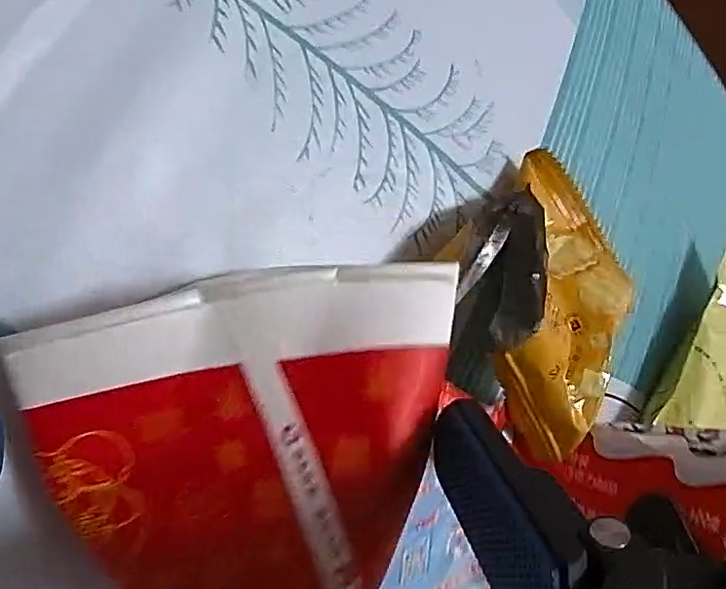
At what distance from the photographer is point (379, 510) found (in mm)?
105

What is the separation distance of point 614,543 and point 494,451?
2.8 centimetres

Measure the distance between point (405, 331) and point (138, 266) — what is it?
0.199ft

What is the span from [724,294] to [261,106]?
0.21 meters

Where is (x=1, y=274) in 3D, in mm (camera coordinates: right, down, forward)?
(-74, -3, 107)

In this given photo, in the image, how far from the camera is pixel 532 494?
0.288 feet

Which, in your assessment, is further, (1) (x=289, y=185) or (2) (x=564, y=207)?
(2) (x=564, y=207)

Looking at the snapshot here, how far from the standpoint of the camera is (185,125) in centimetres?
12.9

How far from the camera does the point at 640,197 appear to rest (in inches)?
8.78

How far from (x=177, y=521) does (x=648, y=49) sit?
26.5 centimetres

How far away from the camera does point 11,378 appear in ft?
0.31

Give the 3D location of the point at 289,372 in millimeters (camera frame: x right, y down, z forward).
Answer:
(-12, 13, 99)

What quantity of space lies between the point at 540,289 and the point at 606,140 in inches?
3.80

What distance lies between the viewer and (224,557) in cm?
9.8

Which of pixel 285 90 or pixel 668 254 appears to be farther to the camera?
pixel 668 254

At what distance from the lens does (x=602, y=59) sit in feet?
0.71

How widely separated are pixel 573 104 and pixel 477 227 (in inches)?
3.06

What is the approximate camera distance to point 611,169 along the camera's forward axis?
21.3 centimetres

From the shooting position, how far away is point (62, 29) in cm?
11.4

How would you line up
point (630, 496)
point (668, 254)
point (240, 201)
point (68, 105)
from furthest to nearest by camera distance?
1. point (668, 254)
2. point (630, 496)
3. point (240, 201)
4. point (68, 105)

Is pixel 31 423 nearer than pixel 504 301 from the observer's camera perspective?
Yes

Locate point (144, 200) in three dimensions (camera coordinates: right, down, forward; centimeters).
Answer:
(-4.7, -2.1, 12.4)

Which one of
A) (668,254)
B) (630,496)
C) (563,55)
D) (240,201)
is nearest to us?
(240,201)
